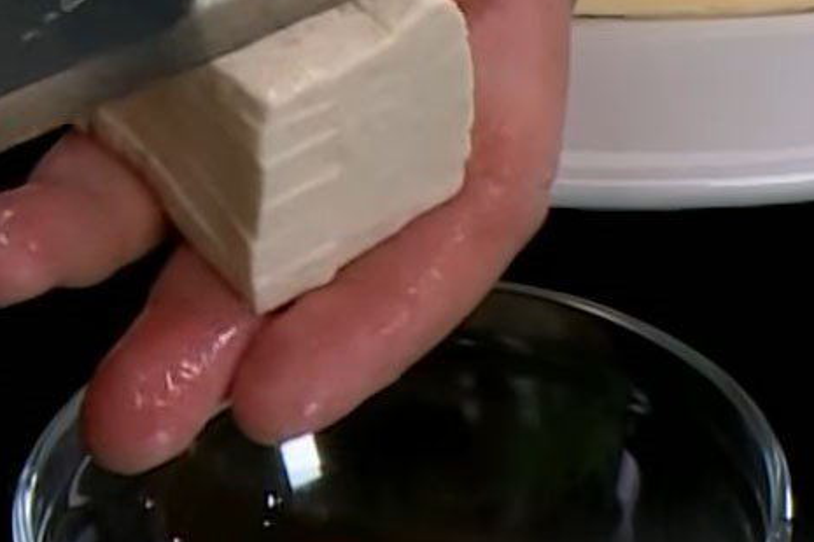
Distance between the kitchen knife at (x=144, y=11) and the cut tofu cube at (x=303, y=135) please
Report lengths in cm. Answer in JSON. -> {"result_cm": 4.4}
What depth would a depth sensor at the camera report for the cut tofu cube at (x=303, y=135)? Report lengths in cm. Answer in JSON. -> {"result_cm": 68.0}
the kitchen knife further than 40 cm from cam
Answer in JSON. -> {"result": true}
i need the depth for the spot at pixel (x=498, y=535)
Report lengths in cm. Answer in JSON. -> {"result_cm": 72.4}
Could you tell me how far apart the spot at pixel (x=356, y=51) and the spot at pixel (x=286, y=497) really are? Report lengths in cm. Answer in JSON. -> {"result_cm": 10.2}
